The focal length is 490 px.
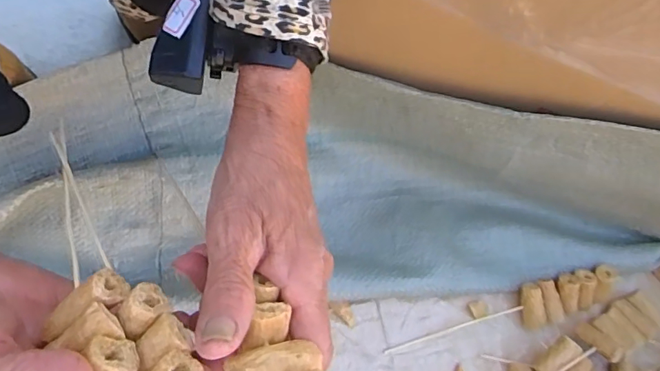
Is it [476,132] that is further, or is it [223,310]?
[476,132]

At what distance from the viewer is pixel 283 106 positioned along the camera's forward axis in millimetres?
245

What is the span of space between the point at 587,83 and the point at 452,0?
10.3cm

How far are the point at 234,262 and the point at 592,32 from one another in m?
0.230

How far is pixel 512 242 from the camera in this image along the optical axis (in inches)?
18.94

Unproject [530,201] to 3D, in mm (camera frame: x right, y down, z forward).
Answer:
(189, 15, 471)

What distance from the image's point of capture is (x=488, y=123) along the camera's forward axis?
14.23 inches

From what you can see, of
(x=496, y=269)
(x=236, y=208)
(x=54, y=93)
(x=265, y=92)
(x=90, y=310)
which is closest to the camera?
(x=90, y=310)

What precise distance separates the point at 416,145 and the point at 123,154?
0.842 ft

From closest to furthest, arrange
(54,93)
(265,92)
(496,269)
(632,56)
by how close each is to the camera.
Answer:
1. (265,92)
2. (632,56)
3. (54,93)
4. (496,269)

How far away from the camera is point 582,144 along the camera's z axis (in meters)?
0.356

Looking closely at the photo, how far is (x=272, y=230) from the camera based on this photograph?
0.223 metres

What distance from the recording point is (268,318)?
214 mm

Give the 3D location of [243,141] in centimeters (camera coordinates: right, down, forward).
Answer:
(-4.2, -2.2, 23.6)

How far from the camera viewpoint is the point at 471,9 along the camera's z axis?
0.284 metres

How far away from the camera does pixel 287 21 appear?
0.234m

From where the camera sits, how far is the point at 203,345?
0.192m

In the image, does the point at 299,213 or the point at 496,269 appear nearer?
the point at 299,213

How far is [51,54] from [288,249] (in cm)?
39.8

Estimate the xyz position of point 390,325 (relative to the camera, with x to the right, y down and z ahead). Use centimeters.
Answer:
(5.5, 12.7, 44.7)

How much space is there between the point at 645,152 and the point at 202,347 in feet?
1.043

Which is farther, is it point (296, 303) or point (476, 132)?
point (476, 132)

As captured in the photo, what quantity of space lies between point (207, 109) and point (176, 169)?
6.7 cm
